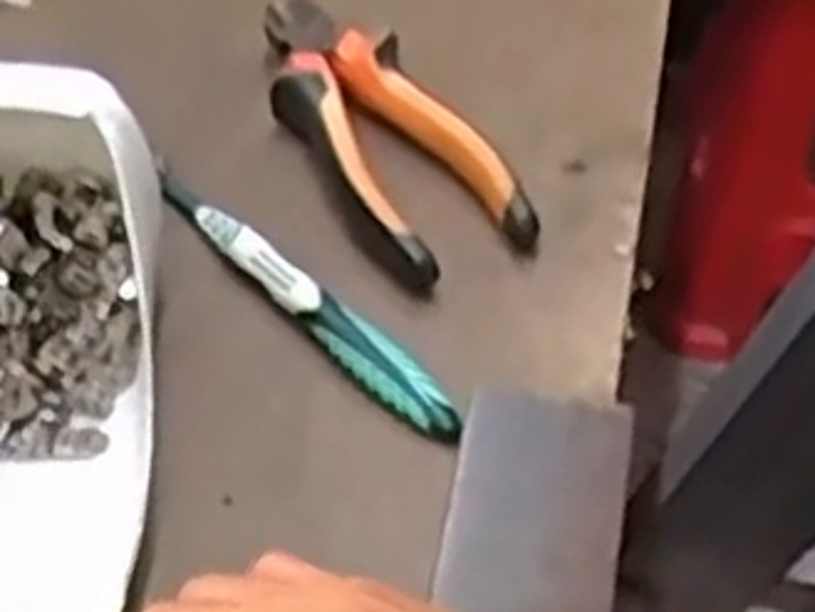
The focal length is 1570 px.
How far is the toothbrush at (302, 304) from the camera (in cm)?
52.7
